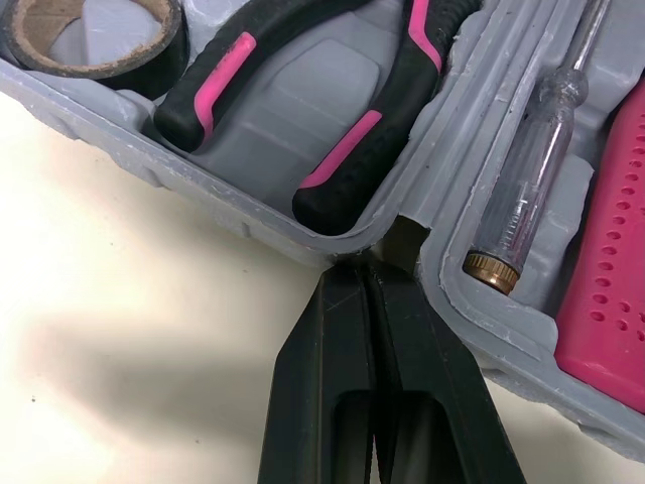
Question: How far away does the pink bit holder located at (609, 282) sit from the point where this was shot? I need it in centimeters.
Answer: It's about 9.1 centimeters away.

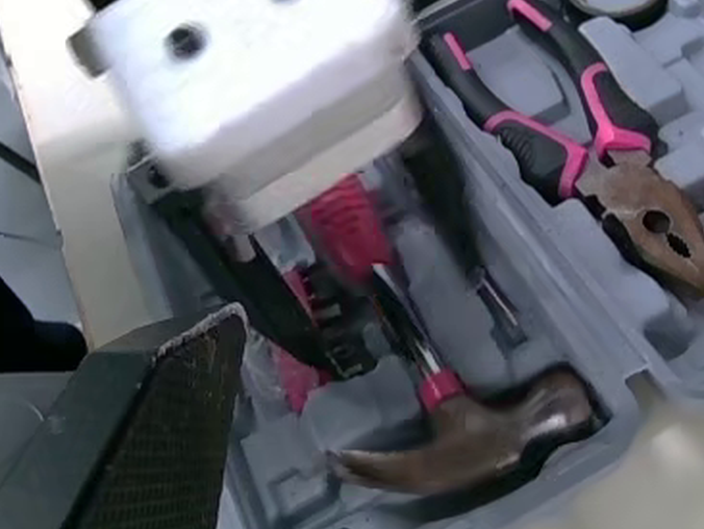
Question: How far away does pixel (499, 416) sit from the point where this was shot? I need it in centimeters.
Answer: It's about 21.1 centimeters away.

